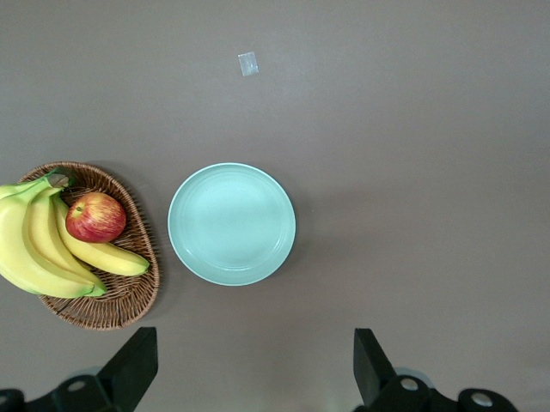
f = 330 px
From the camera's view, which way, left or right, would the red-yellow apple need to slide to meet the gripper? right
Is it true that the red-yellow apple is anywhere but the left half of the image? no
